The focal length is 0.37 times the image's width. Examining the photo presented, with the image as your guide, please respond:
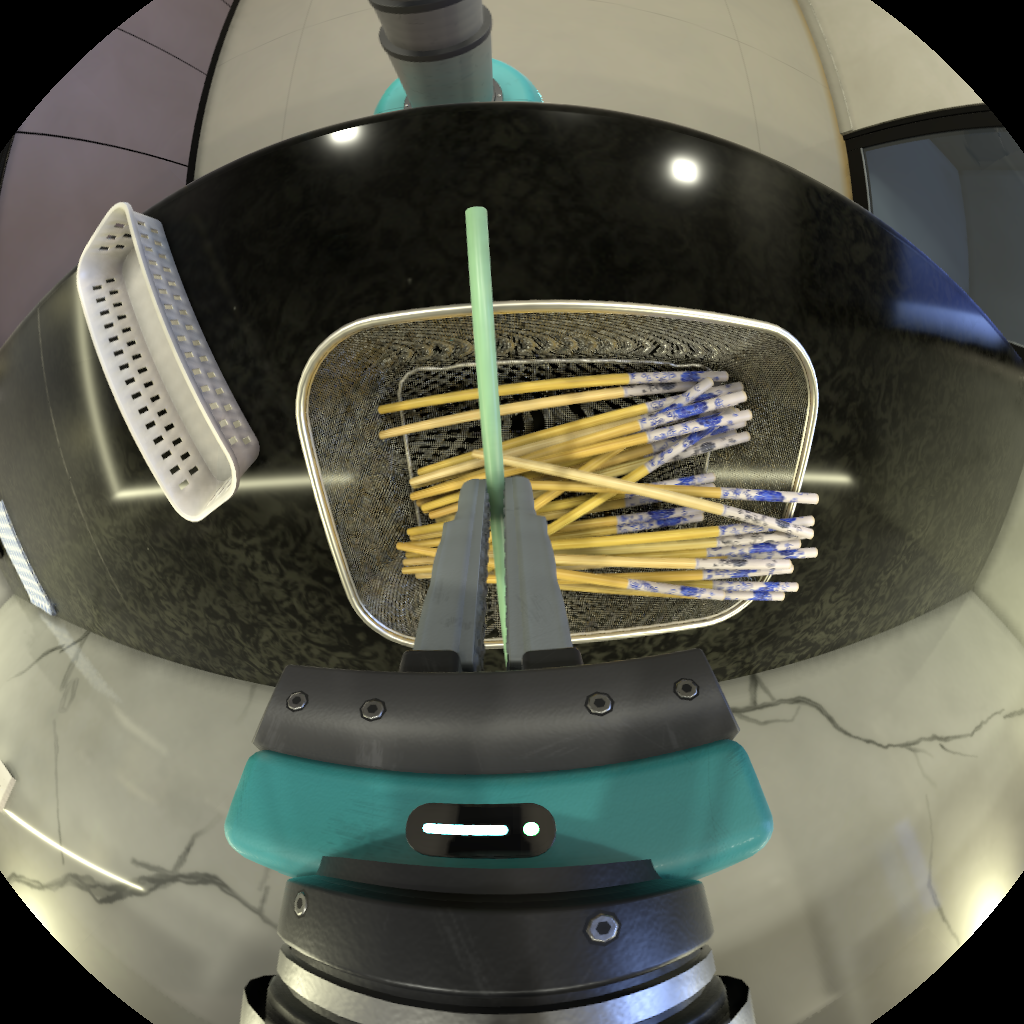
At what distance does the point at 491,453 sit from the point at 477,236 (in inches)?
3.33

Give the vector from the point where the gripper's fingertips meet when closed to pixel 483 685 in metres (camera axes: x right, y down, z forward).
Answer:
(0.002, 0.037, -0.110)

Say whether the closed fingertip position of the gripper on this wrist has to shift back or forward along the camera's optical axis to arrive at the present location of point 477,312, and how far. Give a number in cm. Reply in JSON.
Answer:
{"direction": "back", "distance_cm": 4.5}

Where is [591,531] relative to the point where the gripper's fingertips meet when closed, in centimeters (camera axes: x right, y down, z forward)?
(7.2, 2.4, 13.5)

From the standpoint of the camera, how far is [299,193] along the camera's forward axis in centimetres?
18.0

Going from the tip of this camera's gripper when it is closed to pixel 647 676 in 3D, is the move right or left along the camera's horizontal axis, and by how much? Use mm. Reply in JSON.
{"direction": "right", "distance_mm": 30}

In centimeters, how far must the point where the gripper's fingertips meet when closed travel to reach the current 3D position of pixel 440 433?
12.3

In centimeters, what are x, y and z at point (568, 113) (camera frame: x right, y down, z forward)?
(4.1, -29.0, 16.1)

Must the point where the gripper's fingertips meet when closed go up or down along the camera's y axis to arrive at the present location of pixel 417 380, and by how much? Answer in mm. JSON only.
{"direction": "up", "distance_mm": 86}

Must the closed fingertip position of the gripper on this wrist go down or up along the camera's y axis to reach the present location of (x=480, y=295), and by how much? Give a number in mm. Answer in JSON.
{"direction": "up", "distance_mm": 70}

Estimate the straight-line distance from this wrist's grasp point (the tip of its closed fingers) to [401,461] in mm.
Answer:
152

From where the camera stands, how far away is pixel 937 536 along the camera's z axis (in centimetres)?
36.4

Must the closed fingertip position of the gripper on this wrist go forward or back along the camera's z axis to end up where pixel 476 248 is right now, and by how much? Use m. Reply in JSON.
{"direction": "back", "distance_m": 0.057}

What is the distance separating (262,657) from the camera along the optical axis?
0.413 metres

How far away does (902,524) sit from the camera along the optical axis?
34.4cm

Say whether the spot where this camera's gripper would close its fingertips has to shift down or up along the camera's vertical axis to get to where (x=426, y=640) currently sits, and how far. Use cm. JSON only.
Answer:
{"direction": "down", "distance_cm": 3.7}

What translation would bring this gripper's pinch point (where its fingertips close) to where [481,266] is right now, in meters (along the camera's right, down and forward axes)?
(-0.004, -0.080, -0.054)

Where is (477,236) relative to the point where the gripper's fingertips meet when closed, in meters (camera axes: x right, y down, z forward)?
(-0.006, -0.090, -0.059)
